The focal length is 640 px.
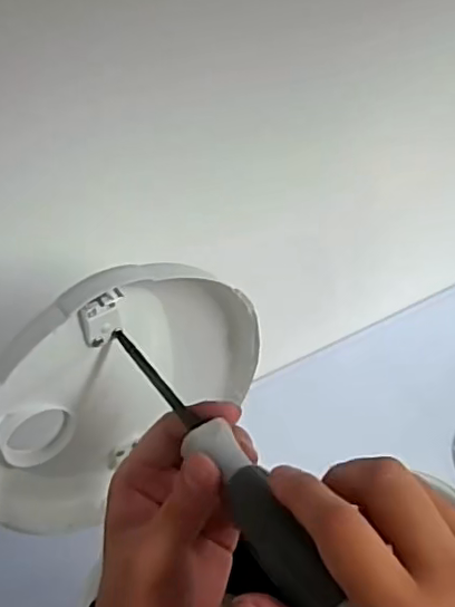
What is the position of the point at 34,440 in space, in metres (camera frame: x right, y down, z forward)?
(-0.126, 0.088, 0.412)

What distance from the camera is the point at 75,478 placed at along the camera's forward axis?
17.35 inches

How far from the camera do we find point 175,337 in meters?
0.454

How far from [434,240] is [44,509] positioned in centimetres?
63.8

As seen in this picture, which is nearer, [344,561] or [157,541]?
[344,561]

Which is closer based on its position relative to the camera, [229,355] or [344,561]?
[344,561]

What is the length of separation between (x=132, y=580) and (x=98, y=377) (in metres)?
0.134

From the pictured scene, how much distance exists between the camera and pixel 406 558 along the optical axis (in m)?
0.242

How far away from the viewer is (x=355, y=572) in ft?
0.774

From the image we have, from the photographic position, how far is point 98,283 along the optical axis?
13.76 inches

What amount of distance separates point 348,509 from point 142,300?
7.64 inches

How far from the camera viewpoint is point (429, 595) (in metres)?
0.231

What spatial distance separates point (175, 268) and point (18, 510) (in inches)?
7.66

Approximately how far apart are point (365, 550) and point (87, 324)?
205 mm

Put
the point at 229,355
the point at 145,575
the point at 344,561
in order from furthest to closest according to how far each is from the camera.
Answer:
the point at 229,355
the point at 145,575
the point at 344,561

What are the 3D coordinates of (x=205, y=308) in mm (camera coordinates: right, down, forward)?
(-16, 4, 449)

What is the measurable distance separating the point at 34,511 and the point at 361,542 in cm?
26.7

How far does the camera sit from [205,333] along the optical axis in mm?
465

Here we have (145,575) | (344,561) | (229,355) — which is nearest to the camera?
(344,561)

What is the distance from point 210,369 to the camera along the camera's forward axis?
493 mm

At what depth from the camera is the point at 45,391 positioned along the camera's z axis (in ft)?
1.287

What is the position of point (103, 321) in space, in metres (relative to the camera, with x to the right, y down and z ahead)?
(-0.074, 0.011, 0.379)
